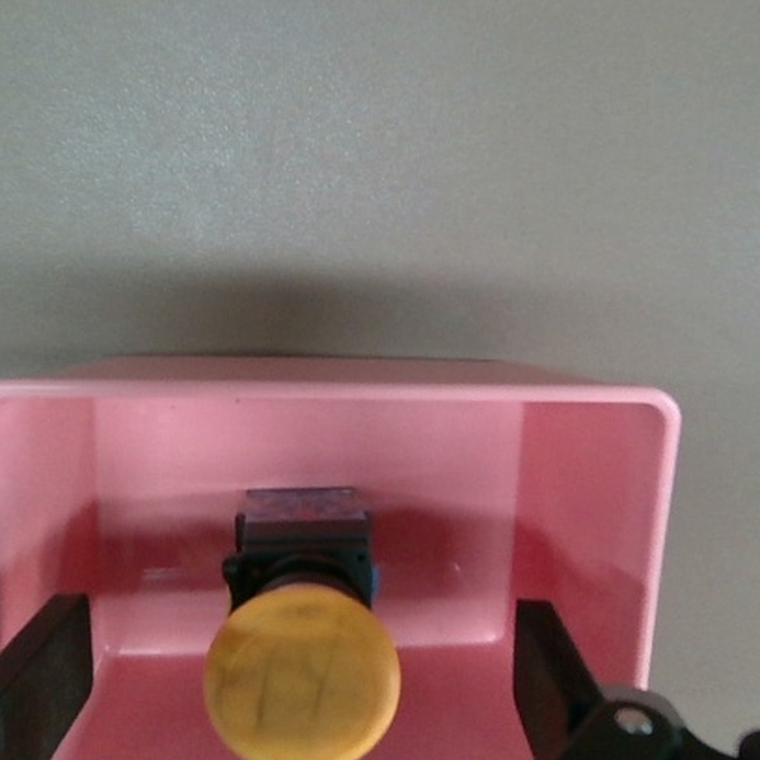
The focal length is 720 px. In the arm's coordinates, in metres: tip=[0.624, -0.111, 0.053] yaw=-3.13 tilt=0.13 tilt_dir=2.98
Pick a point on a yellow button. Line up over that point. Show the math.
Yellow button: pixel (304, 673)
Where the gripper would land: (309, 617)
Error right in the image ≈ -0.003 m
Error up in the image ≈ 0.002 m
Image right, in the arm's axes = (cos(yaw), sin(yaw)) = (cos(-3.13), sin(-3.13)) = (-1.000, -0.012)
Image up, in the arm's axes = (-sin(yaw), cos(yaw)) = (0.012, -1.000)
Move = error right × image right + error up × image up = -0.003 × (-1.000, -0.012) + 0.002 × (0.012, -1.000) = (0.003, -0.002) m
New position = tip + move = (0.624, -0.111) + (0.003, -0.002) = (0.627, -0.113) m
Distance to move = √(0.003² + (-0.002)²) = 0.004 m
Lined up before the move (within 0.02 m)? 0.004 < 0.02, so yes
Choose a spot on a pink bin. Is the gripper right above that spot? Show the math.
Pink bin: pixel (511, 481)
Where the gripper would land: (309, 617)
Error right in the image ≈ 0.067 m
Error up in the image ≈ 0.010 m
Image right, in the arm's axes = (cos(yaw), sin(yaw)) = (cos(-3.13), sin(-3.13)) = (-1.000, -0.012)
Image up, in the arm's axes = (-sin(yaw), cos(yaw)) = (0.012, -1.000)
Move = error right × image right + error up × image up = 0.067 × (-1.000, -0.012) + 0.010 × (0.012, -1.000) = (-0.067, -0.011) m
New position = tip + move = (0.624, -0.111) + (-0.067, -0.011) = (0.557, -0.122) m
Distance to move = √((-0.067)² + (-0.011)²) = 0.068 m
Lined up (within 0.02 m)? 0.068 ≥ 0.02, so no
